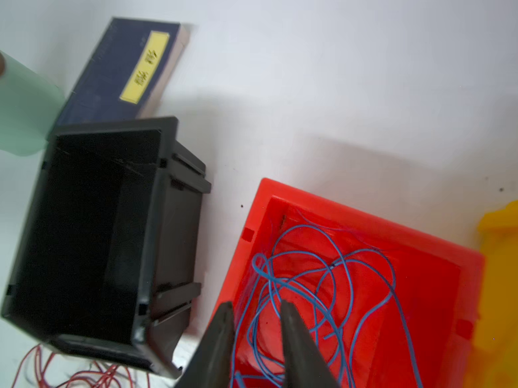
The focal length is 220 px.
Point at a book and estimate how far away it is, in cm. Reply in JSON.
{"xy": [124, 78], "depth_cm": 28.0}
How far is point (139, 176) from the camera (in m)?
0.25
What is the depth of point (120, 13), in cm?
32.5
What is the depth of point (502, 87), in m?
0.20
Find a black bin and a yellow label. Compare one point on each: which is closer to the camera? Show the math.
Black bin: at (102, 290), depth ≈ 22.6 cm
Yellow label: at (157, 39), depth ≈ 27.9 cm
Comparison: 22.6 < 27.9
Closer to the camera: black bin
